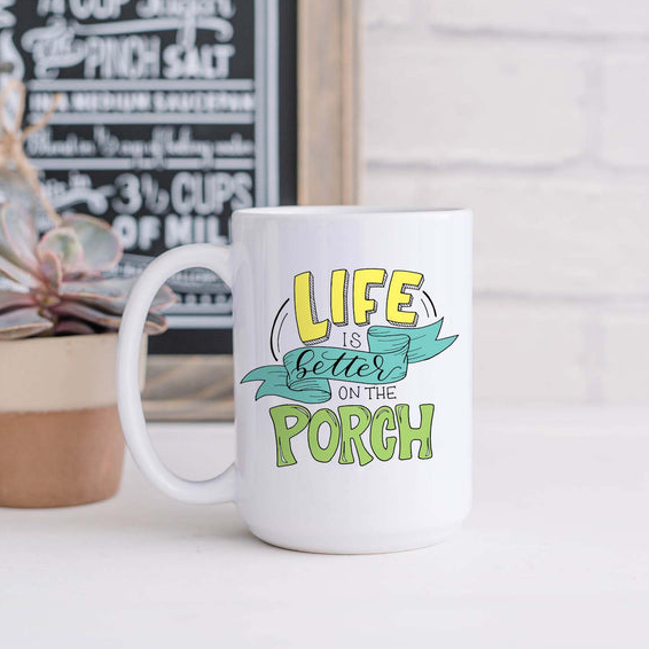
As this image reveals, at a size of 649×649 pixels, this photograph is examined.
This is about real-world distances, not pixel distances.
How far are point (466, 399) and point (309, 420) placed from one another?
0.29 ft

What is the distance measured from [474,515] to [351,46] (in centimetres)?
39

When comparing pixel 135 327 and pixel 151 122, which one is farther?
pixel 151 122

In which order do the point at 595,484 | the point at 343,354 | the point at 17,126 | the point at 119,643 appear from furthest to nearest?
the point at 17,126, the point at 595,484, the point at 343,354, the point at 119,643

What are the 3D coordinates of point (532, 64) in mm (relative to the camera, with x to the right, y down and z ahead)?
(178, -222, 849)

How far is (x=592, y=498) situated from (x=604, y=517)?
0.13 feet

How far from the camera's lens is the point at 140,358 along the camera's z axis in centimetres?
60

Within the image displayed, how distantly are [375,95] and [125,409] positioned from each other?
433mm

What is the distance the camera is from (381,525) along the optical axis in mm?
488

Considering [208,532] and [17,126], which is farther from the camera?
[17,126]

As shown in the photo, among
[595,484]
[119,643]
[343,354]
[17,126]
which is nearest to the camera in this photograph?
[119,643]

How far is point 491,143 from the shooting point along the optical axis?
85 cm

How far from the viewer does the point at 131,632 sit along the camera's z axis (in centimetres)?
41

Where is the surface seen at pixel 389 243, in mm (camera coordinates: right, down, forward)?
(31, -39, 482)

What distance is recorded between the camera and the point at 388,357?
48 centimetres

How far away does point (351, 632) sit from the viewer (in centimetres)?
41

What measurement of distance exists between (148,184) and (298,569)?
42 centimetres

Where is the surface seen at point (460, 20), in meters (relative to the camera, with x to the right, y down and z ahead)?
(0.12, -0.26, 0.84)

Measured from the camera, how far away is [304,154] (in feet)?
2.58

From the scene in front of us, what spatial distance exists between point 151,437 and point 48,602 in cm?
31

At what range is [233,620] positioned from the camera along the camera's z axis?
1.38 feet

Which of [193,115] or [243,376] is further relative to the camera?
[193,115]

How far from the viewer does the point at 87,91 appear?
799 millimetres
